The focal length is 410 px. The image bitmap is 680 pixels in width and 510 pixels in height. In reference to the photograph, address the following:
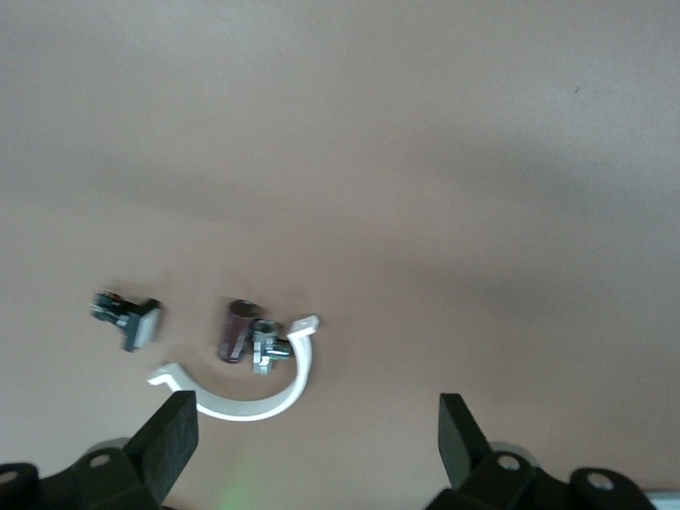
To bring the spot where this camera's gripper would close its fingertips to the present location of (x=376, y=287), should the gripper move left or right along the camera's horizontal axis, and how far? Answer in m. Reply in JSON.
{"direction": "right", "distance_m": 0.043}

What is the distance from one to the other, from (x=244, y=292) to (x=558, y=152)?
31.7cm

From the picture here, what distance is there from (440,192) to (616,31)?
6.91 inches

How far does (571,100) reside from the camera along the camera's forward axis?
13.00 inches

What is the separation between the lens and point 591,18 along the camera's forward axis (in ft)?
1.01

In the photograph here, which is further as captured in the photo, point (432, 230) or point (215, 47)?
point (432, 230)

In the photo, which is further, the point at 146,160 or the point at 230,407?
the point at 230,407

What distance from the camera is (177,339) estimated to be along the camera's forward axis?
44.7 cm

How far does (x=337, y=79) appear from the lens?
13.22 inches

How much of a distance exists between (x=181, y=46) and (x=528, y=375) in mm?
456

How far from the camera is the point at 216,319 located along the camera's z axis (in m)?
0.43

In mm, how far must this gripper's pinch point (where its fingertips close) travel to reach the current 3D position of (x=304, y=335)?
244

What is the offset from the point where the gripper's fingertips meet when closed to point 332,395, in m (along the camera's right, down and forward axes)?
(-0.002, 0.091, 0.299)

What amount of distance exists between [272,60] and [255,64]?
0.048ft

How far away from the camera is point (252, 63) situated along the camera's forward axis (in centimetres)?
33.5

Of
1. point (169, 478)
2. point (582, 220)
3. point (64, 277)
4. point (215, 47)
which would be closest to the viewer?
point (169, 478)

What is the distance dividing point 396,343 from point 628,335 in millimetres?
231

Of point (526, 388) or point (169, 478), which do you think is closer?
point (169, 478)

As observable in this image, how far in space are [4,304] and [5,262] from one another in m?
0.05

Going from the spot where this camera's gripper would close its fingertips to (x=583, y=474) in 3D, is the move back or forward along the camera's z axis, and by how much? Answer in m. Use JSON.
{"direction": "back", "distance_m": 0.065}

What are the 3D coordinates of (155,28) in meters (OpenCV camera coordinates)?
(-0.152, -0.187, 0.329)

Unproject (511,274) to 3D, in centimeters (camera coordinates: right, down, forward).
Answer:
(16.1, 1.4, 39.3)

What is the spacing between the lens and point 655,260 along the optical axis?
1.241ft

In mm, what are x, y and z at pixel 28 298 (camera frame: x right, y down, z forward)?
(-339, 41, 439)

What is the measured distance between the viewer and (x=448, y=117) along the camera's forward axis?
342 millimetres

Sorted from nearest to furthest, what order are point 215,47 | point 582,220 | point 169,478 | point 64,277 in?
point 169,478, point 215,47, point 582,220, point 64,277

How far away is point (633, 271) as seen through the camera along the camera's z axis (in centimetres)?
38.3
